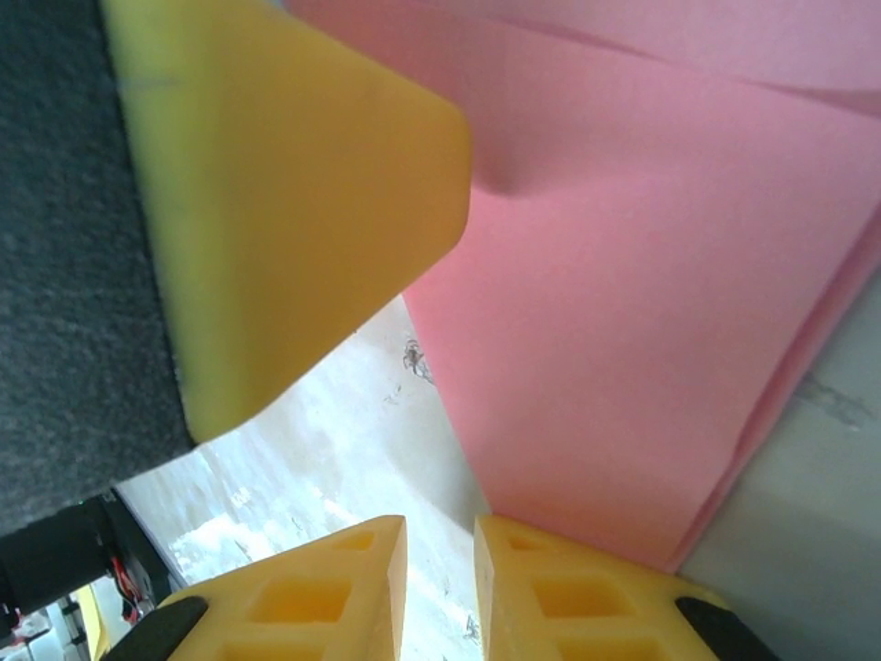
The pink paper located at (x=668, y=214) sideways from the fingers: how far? It's 2 cm right.
